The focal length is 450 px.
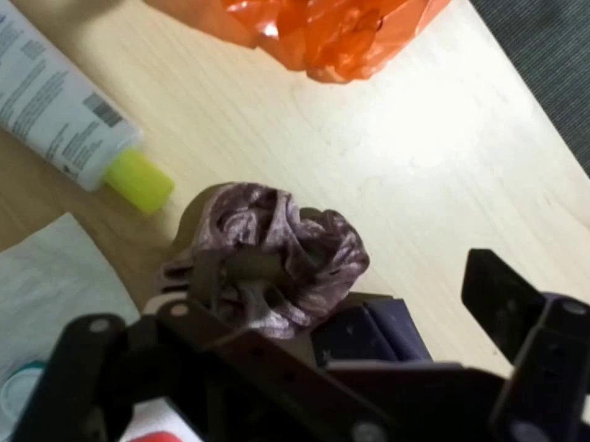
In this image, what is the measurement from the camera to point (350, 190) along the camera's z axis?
25.5 centimetres

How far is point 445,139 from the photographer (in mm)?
260

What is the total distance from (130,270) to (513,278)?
183mm

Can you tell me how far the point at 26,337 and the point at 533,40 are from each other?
121.2 centimetres

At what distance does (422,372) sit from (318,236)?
5.61 inches

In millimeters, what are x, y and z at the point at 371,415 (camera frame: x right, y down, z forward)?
(12, 31, 74)

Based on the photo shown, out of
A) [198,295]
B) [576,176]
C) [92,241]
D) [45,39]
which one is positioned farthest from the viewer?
[576,176]

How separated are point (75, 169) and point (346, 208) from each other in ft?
0.47

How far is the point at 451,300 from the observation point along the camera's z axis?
0.28 metres

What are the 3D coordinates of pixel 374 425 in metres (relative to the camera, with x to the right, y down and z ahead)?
(0.012, 0.032, 0.072)

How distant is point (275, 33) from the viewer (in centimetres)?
21.1

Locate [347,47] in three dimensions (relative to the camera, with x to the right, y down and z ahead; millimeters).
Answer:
(26, -85, 224)

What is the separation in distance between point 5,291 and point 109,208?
2.74 inches

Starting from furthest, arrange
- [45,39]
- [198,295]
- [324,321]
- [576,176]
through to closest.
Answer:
[576,176]
[324,321]
[45,39]
[198,295]

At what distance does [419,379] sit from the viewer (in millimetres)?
95

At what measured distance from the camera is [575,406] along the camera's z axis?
0.261 ft

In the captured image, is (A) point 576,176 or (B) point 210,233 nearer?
(B) point 210,233

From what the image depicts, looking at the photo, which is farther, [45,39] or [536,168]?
[536,168]

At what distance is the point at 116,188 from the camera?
210 mm

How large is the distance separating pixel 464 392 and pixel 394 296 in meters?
0.18

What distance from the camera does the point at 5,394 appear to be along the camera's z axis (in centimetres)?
22.4

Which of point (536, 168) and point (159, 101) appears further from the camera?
point (536, 168)

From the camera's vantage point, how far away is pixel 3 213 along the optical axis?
22.1 centimetres
